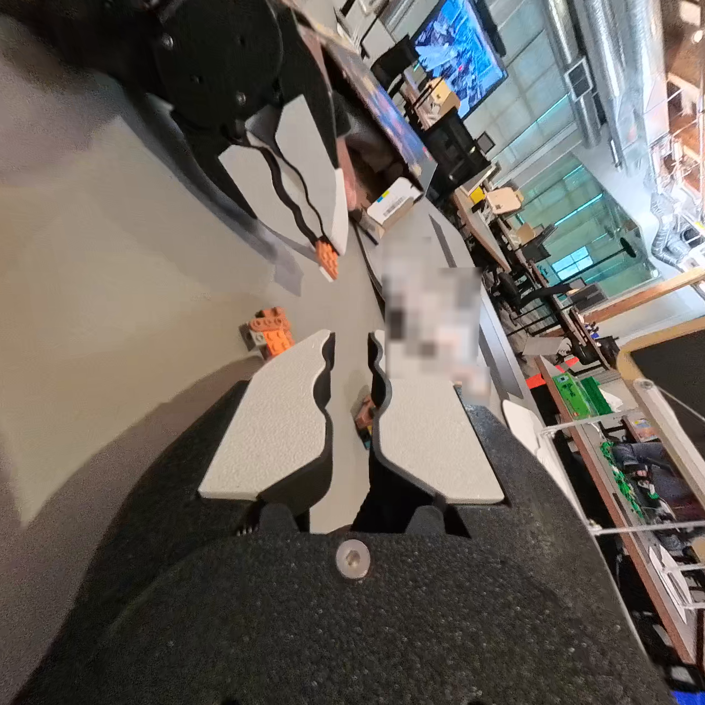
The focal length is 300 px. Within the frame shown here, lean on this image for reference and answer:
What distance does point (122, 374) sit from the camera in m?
0.13

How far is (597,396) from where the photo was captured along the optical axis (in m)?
1.68

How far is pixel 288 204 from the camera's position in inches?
7.95

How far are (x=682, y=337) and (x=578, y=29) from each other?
22.822 ft

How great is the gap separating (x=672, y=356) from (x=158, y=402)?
61.0 centimetres

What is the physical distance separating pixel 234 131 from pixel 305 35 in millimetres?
119

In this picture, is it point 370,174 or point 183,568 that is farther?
point 370,174

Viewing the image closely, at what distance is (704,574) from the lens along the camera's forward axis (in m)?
1.41

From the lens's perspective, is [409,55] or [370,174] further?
[409,55]

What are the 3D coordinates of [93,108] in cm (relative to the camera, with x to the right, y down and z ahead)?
(-16.1, -15.2, 18.4)

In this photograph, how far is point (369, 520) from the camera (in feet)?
0.60

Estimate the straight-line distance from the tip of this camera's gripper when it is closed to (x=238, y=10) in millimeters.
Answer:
173

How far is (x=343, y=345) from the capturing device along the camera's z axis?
0.821 feet

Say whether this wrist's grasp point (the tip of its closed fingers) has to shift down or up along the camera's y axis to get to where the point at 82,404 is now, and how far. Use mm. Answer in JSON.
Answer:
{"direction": "down", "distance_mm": 29}

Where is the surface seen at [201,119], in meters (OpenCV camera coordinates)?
(-0.089, -0.137, 0.174)

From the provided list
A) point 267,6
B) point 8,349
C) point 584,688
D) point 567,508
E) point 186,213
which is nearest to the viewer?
point 584,688

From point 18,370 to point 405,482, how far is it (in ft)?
0.47

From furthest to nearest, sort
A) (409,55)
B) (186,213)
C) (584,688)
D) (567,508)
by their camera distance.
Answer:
(409,55) > (186,213) > (567,508) > (584,688)

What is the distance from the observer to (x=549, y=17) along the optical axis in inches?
183.51

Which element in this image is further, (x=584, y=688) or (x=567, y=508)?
(x=567, y=508)

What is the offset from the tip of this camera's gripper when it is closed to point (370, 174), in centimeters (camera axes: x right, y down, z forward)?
(3.1, -29.6, 36.1)

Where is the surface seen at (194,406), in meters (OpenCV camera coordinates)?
(-0.078, 0.027, 0.146)

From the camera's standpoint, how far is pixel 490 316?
656mm

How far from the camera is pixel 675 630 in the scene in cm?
104.2

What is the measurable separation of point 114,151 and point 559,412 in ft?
6.34

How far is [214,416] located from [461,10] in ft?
21.70

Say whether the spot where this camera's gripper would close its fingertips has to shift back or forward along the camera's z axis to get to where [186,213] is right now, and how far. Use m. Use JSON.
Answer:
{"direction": "forward", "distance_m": 0.053}
